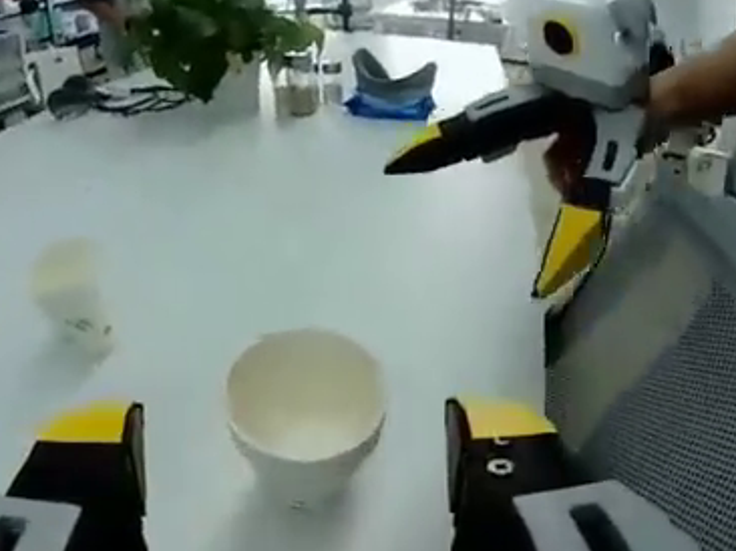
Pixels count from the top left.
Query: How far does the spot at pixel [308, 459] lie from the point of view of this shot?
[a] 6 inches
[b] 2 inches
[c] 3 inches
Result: [a] 6 inches
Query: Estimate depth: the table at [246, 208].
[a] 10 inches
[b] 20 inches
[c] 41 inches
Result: [b] 20 inches
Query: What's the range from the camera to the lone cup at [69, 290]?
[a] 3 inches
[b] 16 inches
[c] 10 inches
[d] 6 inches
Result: [c] 10 inches
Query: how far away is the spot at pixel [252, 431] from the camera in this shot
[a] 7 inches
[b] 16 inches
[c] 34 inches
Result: [a] 7 inches
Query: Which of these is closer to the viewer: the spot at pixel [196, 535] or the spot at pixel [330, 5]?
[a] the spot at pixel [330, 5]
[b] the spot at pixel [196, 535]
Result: [b] the spot at pixel [196, 535]
